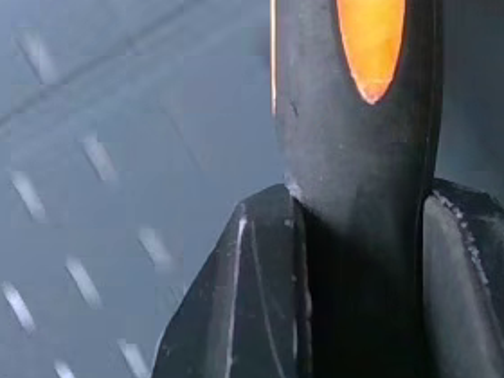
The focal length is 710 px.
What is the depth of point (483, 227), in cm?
7.7
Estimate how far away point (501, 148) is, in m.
0.119
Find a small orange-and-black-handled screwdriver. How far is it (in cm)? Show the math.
Position in the image: (357, 26)
Endpoints: (272, 108), (438, 108)
Span in pixels = 438 - 272 = 166 px
Real span ≈ 2.1 cm
Distance from the camera = focal length * real span / span in pixels = 710 * 2.1 / 166 = 9.0 cm
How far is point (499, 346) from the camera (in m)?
0.065
